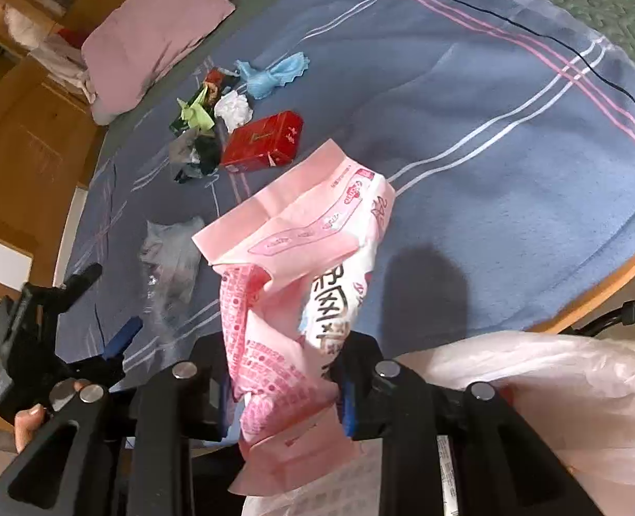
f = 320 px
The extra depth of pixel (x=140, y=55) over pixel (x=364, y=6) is 32.4 cm.
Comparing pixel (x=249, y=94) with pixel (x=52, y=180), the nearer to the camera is pixel (x=249, y=94).
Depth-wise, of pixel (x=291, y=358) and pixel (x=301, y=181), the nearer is pixel (x=291, y=358).
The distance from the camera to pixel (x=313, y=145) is 30.7 cm.
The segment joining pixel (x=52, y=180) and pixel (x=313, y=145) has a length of 83.4 cm.
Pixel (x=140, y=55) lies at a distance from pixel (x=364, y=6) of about 69.8 cm.
